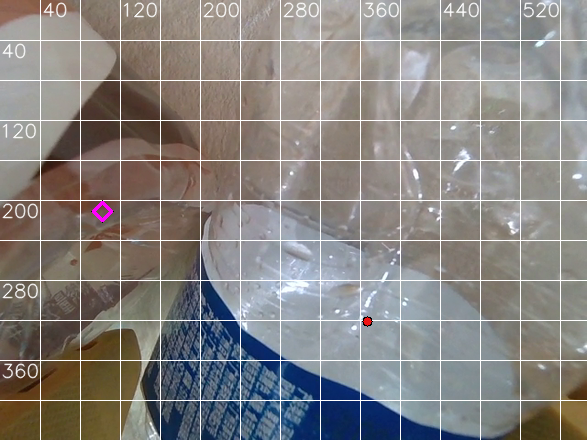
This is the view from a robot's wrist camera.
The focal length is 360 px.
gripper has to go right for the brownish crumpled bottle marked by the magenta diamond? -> no
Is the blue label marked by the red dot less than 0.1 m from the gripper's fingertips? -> yes
